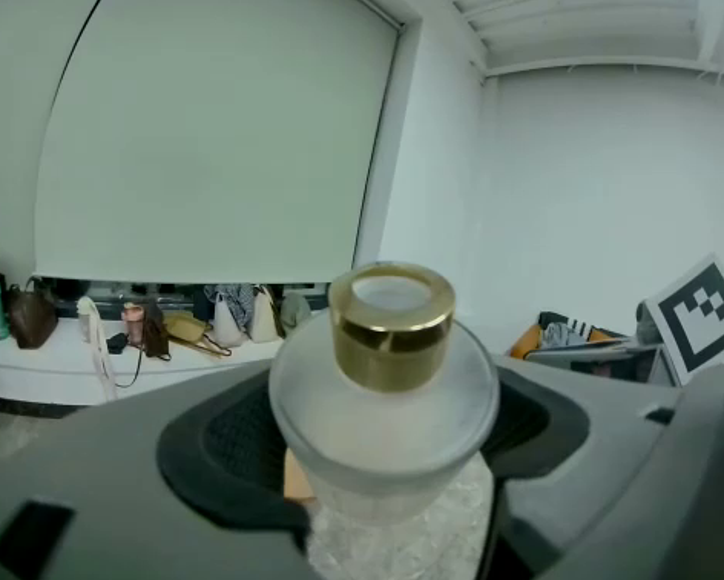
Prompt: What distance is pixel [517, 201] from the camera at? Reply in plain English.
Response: Seen from the camera, pixel [517, 201] lies at a depth of 158.9 cm.

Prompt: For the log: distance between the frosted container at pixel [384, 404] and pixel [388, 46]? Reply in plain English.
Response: A straight line from the frosted container at pixel [384, 404] to pixel [388, 46] would be 204.4 cm long.

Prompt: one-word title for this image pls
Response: Grasping

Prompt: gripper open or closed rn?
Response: Partly open, around the frosted container

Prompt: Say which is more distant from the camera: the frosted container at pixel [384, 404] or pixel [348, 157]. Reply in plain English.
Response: In terms of distance to the camera, between the frosted container at pixel [384, 404] and pixel [348, 157] the larger belongs to pixel [348, 157].

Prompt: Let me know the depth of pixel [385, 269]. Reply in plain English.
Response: The depth of pixel [385, 269] is 8.7 cm.

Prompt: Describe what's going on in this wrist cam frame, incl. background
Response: A frosted bottle-like container with a shiny gold collar sits between the dark pads of a grey gripper. Behind it, bags and other items are lined up on a white ledge under a large pale blind. On the right there's a white wall, a bin of assorted things and a black-and-white fiducial marker.

